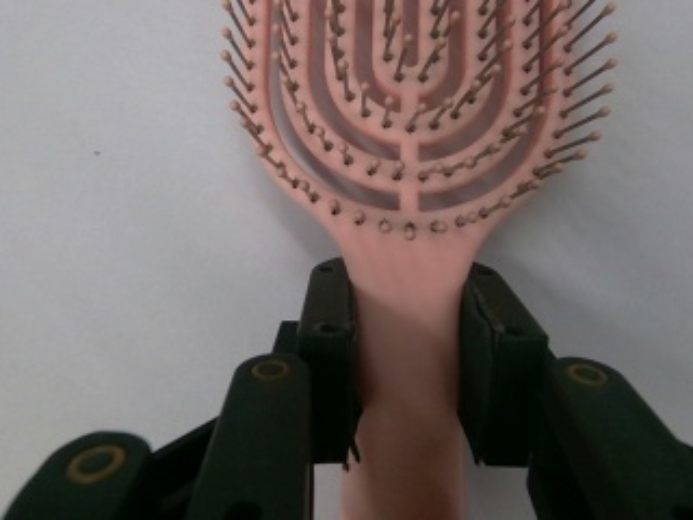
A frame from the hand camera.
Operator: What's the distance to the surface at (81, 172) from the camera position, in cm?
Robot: 11.5 centimeters.
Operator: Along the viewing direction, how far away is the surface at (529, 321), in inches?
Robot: 2.8 inches.
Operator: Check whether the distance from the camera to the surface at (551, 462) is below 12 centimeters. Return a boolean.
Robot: True
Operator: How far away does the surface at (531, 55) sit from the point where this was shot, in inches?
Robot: 3.0 inches.
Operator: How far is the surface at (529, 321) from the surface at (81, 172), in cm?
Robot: 10.7 centimeters.
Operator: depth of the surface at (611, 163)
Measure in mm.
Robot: 105 millimeters.
